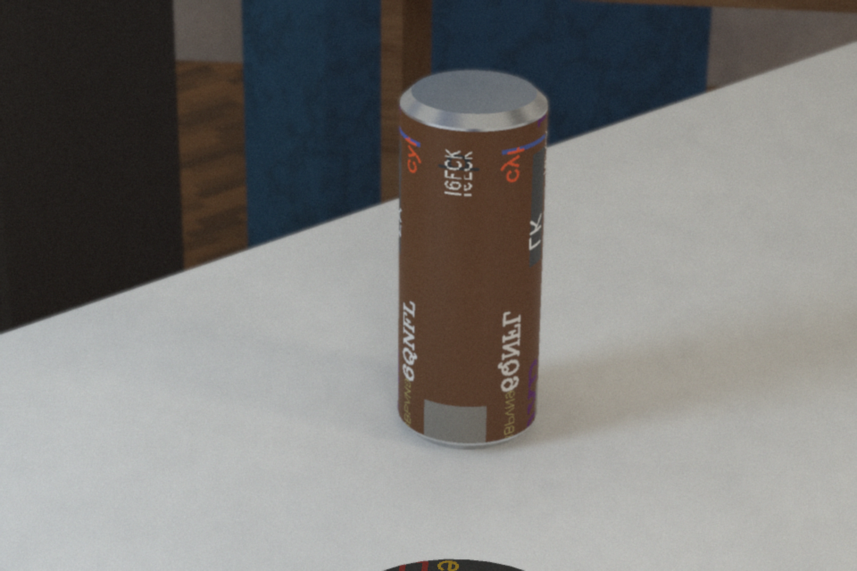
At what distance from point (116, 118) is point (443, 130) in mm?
1537

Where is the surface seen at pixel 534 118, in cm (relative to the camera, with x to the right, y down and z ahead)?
(3.7, -5.9, 75.7)

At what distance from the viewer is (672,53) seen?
278.4 centimetres

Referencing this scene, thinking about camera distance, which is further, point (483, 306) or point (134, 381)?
point (134, 381)

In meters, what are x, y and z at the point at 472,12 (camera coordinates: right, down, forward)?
(0.051, -0.318, 2.509)

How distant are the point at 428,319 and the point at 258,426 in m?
0.09

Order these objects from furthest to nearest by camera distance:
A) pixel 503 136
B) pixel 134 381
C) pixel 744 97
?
pixel 744 97, pixel 134 381, pixel 503 136

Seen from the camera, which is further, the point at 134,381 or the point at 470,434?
the point at 134,381

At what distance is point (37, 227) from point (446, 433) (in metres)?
1.49

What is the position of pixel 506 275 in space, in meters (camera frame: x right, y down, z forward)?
(0.028, -0.004, 0.775)

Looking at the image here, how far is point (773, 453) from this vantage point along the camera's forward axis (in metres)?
0.81

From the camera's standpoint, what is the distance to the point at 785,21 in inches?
125.29

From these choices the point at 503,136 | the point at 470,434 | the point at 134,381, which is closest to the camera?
the point at 503,136

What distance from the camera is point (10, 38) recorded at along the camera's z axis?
2.13 metres

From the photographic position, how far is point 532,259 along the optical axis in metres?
0.78

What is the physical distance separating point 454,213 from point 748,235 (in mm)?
264

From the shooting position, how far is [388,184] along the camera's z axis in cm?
172.3

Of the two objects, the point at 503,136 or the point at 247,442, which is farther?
the point at 247,442

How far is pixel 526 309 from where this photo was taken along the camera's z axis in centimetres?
78.8

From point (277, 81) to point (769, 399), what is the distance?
1.66 meters

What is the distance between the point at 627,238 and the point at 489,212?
23.2cm

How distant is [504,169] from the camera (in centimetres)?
75.7

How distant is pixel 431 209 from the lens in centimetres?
76.6
